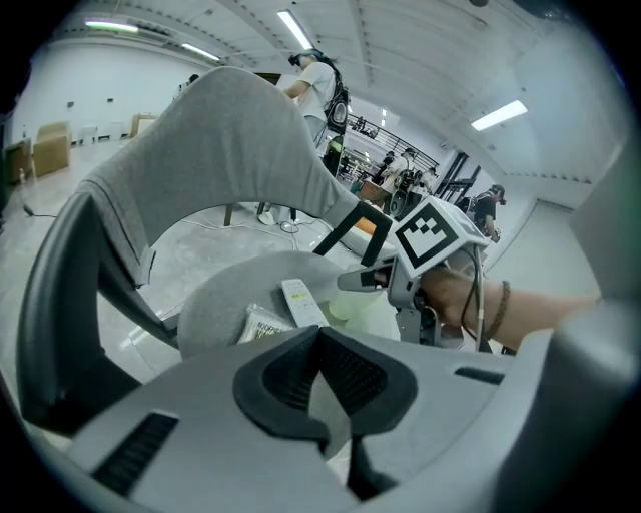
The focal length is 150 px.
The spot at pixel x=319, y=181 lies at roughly 39.5 cm from the camera.
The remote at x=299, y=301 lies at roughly 26.5 cm from the camera.
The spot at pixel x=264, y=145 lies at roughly 28.1 cm from the camera.
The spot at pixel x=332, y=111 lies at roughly 88.9 cm from the camera.
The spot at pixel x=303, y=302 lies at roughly 26.9 cm from the camera.
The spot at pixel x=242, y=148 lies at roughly 24.9 cm from the camera.
